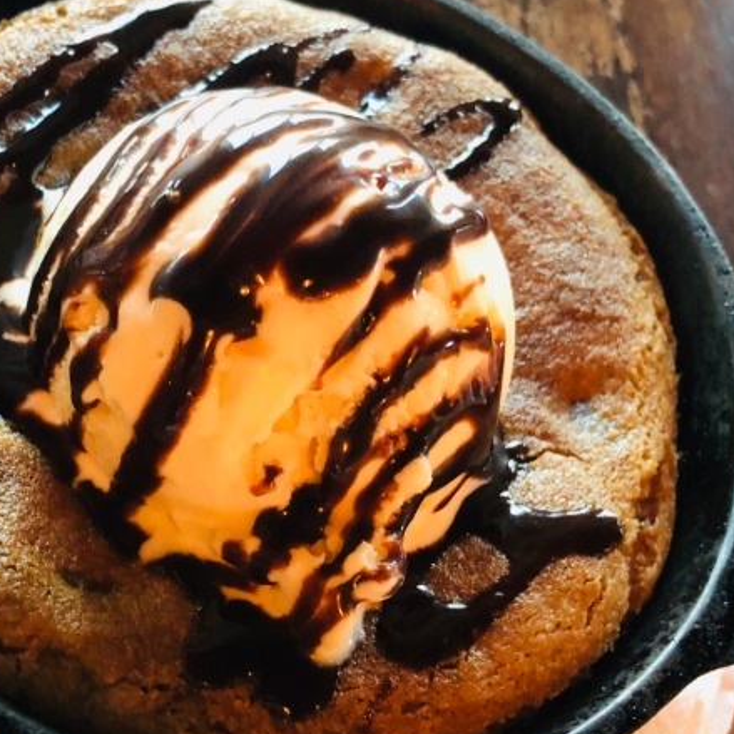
how wide would u say the scoop of vanilla ice cream is
Roughly is fine. Write numbers in words.
seven centimetres
